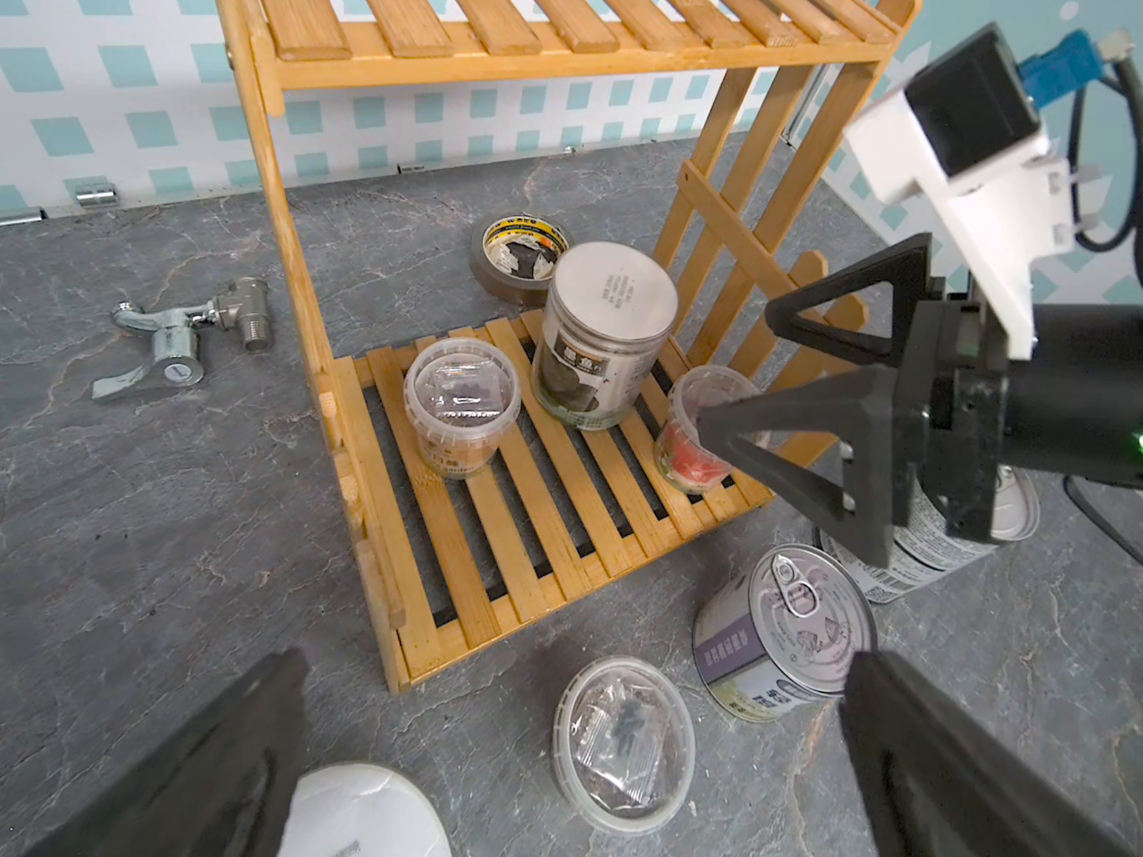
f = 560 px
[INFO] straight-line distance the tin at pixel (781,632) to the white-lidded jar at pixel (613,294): 8.0 inches
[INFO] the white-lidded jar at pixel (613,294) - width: 3.0 inches
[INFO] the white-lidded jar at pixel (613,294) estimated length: 4.8 inches
